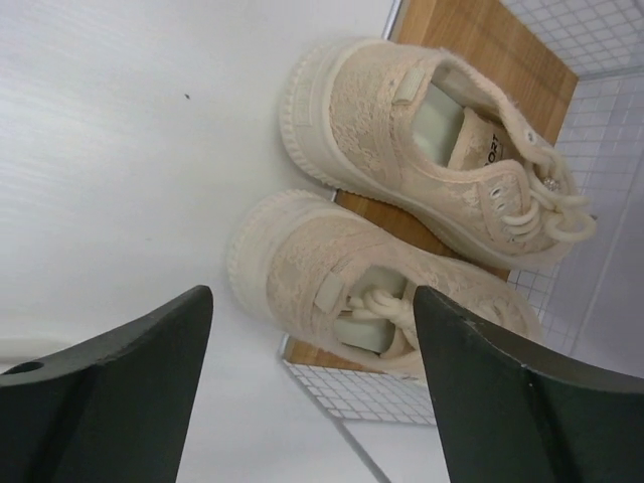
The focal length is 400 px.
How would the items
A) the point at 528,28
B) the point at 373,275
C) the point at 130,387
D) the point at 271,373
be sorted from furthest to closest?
the point at 528,28 → the point at 271,373 → the point at 373,275 → the point at 130,387

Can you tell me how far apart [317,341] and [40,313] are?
0.143 metres

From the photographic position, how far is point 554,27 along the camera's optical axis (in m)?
0.294

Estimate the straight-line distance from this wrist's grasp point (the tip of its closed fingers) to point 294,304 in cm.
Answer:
3.5

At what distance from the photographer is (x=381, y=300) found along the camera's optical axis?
0.621 ft

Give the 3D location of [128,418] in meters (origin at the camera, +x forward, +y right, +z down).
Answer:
(0.084, -0.042, 0.037)

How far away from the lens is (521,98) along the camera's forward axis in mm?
312

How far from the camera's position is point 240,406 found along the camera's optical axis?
0.262m

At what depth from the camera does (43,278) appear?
0.197 metres

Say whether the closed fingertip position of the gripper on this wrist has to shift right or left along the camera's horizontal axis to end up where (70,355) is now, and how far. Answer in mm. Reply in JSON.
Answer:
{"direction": "left", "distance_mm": 50}

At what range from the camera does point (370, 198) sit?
0.250m

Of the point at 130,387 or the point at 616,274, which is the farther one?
the point at 616,274

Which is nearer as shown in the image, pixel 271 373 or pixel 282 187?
pixel 282 187

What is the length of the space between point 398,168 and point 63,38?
0.169m

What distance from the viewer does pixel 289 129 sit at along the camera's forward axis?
0.211m

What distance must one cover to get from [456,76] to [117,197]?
7.18 inches

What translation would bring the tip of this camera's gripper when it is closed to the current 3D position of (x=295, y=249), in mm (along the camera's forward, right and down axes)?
(40, -9, -18)

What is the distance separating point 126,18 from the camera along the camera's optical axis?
0.192 meters

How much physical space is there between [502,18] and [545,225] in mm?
165

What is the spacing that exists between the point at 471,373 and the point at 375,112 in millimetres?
114

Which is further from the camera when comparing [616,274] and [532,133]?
[616,274]

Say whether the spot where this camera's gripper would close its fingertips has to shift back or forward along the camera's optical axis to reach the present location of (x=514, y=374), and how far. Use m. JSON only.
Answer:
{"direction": "back", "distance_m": 0.073}

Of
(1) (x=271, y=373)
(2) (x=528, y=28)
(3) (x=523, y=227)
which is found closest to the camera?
(3) (x=523, y=227)

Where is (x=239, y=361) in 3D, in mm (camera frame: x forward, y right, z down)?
(256, -53, 76)

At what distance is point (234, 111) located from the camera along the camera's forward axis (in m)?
0.225

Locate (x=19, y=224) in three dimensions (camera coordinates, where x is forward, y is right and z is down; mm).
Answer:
(188, -146, -10)

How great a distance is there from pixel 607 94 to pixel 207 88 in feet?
1.057
